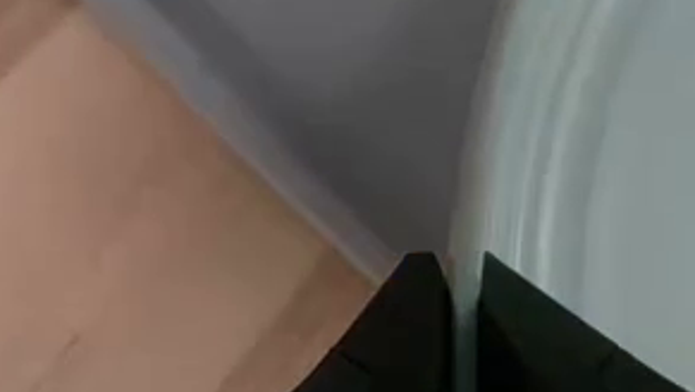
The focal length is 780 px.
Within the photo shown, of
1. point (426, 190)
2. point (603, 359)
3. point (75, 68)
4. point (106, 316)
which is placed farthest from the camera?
point (426, 190)

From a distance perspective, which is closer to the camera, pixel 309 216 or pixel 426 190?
pixel 309 216

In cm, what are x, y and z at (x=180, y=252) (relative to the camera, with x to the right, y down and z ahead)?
(-4.4, 1.5, 20.8)

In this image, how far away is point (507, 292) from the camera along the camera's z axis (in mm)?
90

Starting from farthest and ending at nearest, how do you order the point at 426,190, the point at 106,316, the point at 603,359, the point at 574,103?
the point at 426,190 → the point at 106,316 → the point at 574,103 → the point at 603,359

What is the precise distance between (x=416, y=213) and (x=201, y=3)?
0.284 feet

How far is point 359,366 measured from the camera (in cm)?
7.2

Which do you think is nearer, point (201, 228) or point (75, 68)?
point (75, 68)

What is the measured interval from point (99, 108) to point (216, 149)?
1.22 inches

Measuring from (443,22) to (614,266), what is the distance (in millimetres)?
114

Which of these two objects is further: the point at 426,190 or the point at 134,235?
the point at 426,190

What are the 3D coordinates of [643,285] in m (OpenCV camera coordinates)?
(0.052, 0.016, 0.134)

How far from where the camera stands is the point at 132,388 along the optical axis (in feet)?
0.70

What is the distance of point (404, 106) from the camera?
0.22m

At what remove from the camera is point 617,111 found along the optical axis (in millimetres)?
127

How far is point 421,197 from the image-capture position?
9.09 inches

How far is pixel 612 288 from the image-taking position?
13.1 cm

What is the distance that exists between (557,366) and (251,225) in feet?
0.49

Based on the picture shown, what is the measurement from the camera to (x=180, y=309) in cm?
21.2

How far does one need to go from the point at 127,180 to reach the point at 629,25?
0.13 m

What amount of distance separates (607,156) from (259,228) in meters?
0.11

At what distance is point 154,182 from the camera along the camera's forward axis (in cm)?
20.0

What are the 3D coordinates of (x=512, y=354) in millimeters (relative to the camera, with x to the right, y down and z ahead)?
(16, 15, 76)
